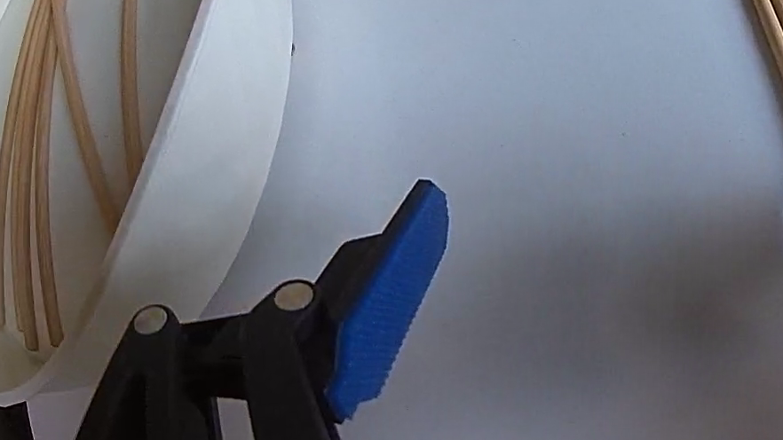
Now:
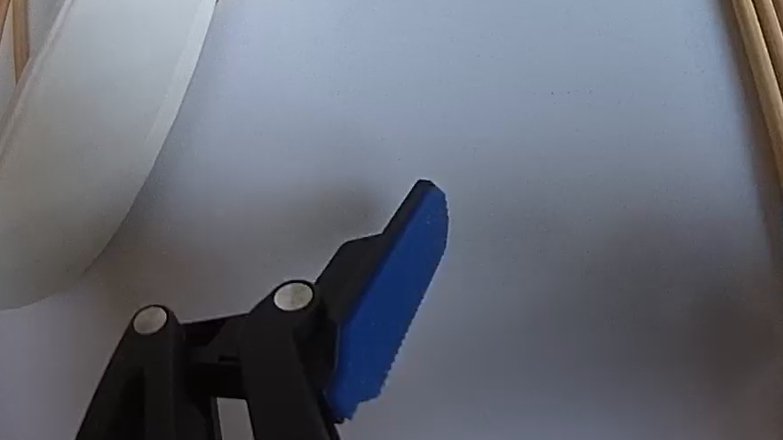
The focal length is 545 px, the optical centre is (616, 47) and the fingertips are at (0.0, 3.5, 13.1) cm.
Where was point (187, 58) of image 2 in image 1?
[275, 130]
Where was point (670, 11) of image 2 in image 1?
[705, 48]
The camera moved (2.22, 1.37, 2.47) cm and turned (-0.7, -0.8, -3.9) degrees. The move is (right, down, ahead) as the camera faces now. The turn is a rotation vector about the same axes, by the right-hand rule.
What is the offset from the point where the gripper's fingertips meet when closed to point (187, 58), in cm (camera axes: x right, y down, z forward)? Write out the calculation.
In image 1: (275, 130)
Lens distortion: too large to triangulate
Estimated depth ≈ 13.8 cm
Right of the camera ≈ -14.1 cm
Down from the camera ≈ 0.4 cm
From the fingertips = (right, down, depth) - fingertips = (-14.1, 0.4, 13.8) - (0.0, 3.5, 13.1) = (-14.1, -3.1, 0.7) cm
Between the fingers? no
